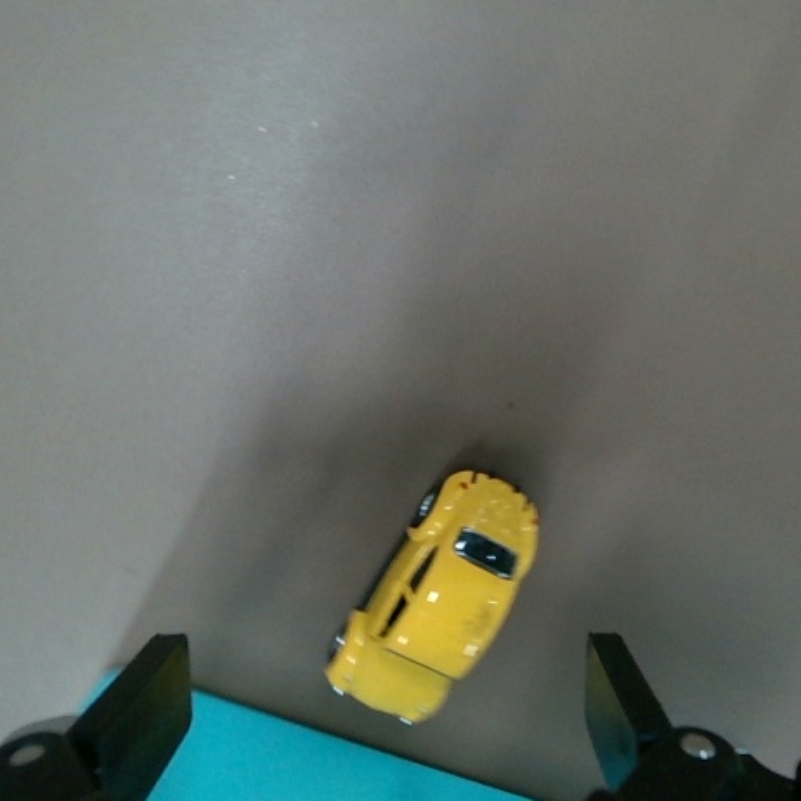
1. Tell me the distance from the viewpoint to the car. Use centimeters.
~22.9 cm
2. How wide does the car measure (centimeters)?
~4.5 cm
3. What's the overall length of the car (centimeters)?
~9.5 cm
